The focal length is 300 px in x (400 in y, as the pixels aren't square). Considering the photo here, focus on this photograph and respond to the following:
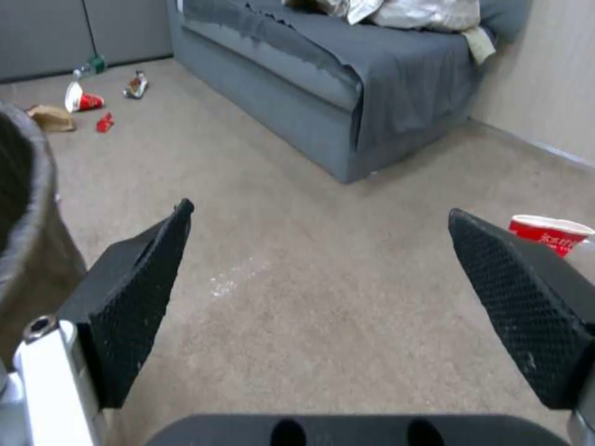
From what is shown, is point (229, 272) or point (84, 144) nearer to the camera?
point (229, 272)

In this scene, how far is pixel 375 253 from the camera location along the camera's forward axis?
0.690 meters

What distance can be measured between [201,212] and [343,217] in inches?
14.37

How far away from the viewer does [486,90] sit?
117.6cm

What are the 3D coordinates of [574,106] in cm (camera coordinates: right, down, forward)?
(91.6, -29.7, 99.5)

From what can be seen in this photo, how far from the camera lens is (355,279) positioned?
2.082 ft

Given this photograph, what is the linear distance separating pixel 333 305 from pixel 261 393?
7.46 inches

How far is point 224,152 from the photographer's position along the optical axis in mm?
993

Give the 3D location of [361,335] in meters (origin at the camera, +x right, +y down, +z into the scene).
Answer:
(0.111, 0.149, 0.543)

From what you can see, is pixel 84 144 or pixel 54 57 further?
pixel 54 57

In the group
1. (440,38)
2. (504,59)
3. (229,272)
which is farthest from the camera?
(504,59)

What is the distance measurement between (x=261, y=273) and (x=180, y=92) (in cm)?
99.8

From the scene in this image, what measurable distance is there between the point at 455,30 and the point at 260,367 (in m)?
0.919

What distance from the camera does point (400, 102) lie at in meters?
0.789

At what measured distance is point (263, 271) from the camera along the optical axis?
641 millimetres

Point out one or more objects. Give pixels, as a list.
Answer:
- trash can (25, 204)

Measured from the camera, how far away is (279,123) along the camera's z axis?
1038 millimetres

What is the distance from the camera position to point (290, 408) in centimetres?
45.5
